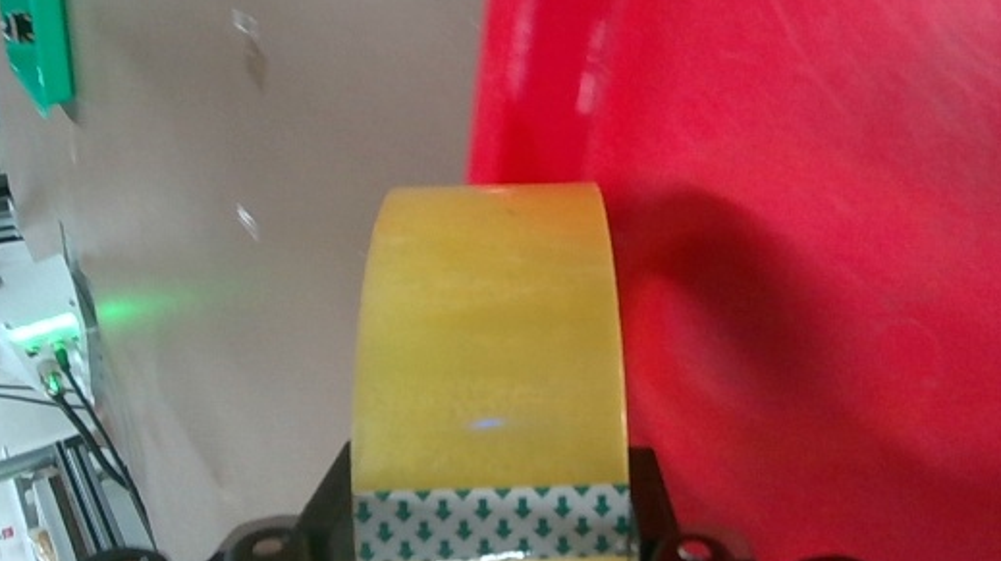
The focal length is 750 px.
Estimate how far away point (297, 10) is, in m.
0.380
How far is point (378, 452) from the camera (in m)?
0.132
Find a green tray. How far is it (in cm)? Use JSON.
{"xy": [33, 16], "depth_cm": 82.0}
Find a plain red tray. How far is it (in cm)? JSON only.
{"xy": [851, 64], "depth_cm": 16.9}
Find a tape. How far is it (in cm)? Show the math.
Location: (492, 498)
Endpoints: (353, 429), (624, 418)
Span in the image = sqrt((624 - 353)^2 + (429 - 418)^2) = 271 px
True span: about 4.9 cm
Distance from the camera = focal length * true span / span in the image = 750 * 4.9 / 271 = 13.6 cm
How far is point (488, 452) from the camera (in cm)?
13.3
